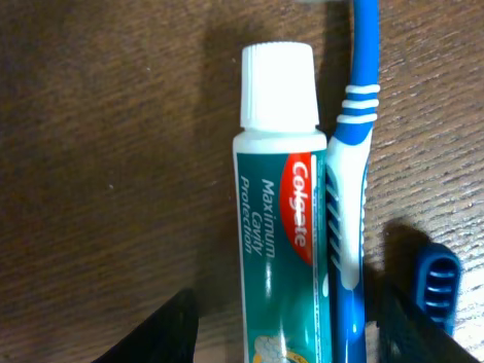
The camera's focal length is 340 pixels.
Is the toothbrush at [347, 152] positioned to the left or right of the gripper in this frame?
Easy: right.
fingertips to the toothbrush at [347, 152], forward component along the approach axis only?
The toothbrush at [347, 152] is 0.7 cm ahead.
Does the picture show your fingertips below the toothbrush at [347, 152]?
Yes.
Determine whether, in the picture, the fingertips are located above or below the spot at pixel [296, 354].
In the picture, the fingertips are above the spot at pixel [296, 354].
